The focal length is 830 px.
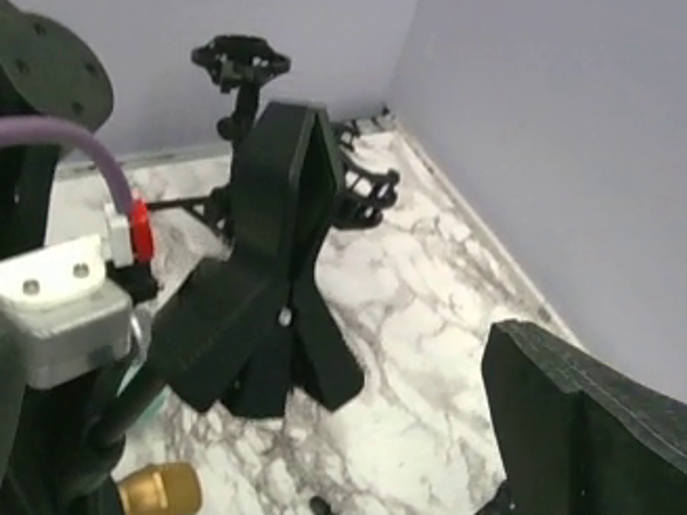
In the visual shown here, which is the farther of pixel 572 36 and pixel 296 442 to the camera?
pixel 572 36

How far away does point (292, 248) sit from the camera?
7.89 inches

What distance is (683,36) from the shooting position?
0.690 metres

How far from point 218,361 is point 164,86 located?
2.441 ft

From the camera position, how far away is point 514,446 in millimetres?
135

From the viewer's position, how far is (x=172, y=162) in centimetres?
89.9

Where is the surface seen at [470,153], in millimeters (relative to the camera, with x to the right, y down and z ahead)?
(145, -120, 961)

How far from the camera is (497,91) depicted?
89.9cm

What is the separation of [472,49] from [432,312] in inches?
11.94

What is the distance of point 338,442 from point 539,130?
0.384 metres

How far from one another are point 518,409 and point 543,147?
0.759 m

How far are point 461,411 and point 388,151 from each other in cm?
36.3

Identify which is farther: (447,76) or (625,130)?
(447,76)

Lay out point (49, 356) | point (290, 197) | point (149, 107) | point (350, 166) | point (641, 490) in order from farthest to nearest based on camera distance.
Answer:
1. point (149, 107)
2. point (350, 166)
3. point (49, 356)
4. point (290, 197)
5. point (641, 490)

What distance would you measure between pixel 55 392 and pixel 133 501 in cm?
28.0

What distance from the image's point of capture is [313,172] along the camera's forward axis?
0.643 ft

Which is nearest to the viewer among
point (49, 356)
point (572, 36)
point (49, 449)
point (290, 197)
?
point (290, 197)

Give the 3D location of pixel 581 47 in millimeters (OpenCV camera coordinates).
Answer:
(223, -199, 785)

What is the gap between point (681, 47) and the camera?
0.692m

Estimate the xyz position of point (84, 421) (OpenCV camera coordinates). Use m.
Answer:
(-0.107, 0.068, 0.336)

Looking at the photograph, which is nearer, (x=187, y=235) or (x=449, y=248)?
(x=187, y=235)

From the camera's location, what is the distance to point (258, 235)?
0.650ft

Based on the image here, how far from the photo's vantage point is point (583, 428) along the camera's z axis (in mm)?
104
